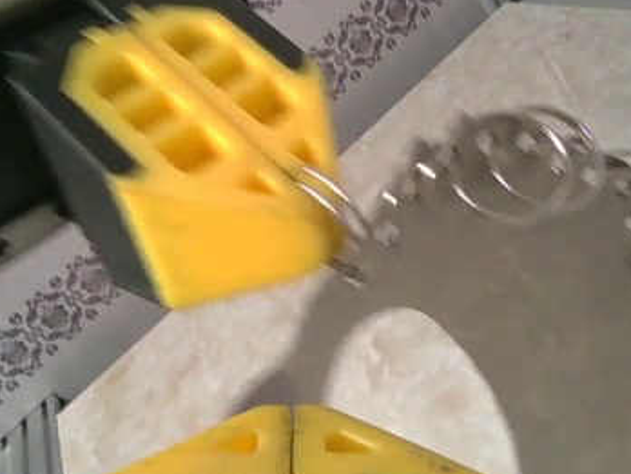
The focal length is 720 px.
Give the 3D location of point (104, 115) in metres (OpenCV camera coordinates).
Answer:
(-0.040, -0.023, 0.134)

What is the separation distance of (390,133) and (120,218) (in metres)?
0.673

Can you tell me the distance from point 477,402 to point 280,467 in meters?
0.422

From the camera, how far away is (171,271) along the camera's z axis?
13.8 centimetres

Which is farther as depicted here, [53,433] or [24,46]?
[53,433]

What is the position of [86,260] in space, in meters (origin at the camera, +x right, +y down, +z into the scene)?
(-0.257, 0.026, 0.797)

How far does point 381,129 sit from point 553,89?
20.8 cm

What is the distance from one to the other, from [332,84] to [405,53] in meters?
0.102

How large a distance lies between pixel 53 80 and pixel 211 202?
0.143 ft

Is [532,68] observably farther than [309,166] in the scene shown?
Yes

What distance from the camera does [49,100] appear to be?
0.135 m

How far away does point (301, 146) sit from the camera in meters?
0.137

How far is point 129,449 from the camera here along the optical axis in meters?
0.669

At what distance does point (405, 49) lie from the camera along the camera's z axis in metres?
0.867

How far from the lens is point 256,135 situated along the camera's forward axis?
135mm

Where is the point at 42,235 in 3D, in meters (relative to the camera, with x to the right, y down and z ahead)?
(-0.073, -0.001, 0.189)

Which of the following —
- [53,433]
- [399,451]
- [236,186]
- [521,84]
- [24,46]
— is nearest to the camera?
[399,451]

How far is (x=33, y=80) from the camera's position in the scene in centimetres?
13.8

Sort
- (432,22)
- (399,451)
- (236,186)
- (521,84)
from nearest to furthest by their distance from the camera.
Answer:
(399,451)
(236,186)
(521,84)
(432,22)

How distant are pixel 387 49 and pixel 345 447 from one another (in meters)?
0.820

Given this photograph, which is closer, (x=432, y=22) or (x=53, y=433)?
(x=53, y=433)

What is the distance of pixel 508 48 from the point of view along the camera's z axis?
76.5cm

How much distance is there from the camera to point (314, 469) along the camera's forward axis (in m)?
0.076
